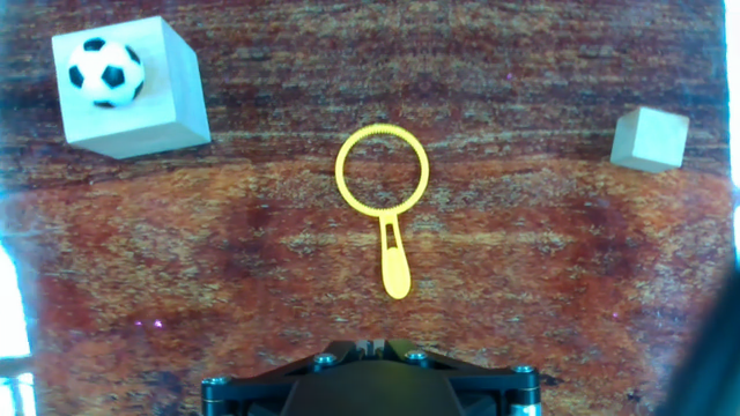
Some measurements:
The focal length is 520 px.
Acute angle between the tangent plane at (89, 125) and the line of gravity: 80 deg
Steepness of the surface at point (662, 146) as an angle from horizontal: 3 deg
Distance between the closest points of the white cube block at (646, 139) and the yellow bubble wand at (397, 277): 5 inches
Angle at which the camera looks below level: 86 deg
